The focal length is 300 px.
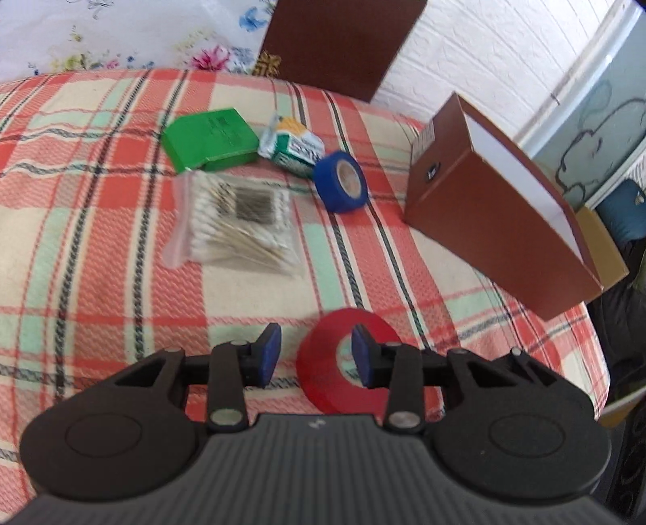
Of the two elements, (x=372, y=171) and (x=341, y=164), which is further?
(x=372, y=171)

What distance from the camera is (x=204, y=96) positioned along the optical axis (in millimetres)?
266

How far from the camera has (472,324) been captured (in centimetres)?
24.2

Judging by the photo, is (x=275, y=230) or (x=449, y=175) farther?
(x=449, y=175)

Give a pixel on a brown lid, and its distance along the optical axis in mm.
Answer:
[343,44], 335 mm

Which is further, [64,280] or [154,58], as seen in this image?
[154,58]

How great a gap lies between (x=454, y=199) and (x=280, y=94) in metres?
0.23

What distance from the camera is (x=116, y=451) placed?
43mm

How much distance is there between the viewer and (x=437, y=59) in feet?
1.31

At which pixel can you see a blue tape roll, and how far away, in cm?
(341, 181), 23.6 cm

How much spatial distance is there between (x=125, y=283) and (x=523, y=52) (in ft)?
2.36

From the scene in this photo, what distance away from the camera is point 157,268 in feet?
0.53

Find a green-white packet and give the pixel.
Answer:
(292, 145)

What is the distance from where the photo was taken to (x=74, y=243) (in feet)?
0.47

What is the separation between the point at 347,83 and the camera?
0.39 metres

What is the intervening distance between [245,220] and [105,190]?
108 mm

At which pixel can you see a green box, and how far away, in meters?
(210, 139), 0.212 meters

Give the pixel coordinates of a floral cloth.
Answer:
(120, 32)

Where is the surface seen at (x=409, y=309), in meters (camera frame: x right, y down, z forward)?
(0.072, 0.037, 0.223)

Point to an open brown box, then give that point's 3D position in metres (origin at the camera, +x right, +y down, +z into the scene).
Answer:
(496, 225), at (0.168, -0.033, 0.241)

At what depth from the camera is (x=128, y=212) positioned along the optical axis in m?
0.17

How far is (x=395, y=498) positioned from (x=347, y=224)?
0.723ft

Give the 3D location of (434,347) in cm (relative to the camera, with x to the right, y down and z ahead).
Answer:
(9.1, 6.6, 21.1)
